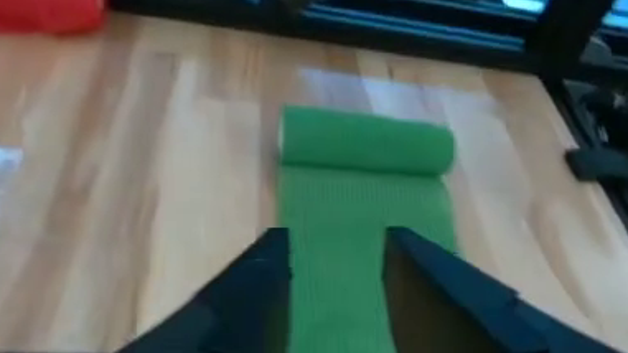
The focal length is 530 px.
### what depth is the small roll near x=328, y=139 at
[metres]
0.312 metres.

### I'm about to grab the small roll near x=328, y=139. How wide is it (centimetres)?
3.4 centimetres.

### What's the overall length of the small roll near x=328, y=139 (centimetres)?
10.9 centimetres.

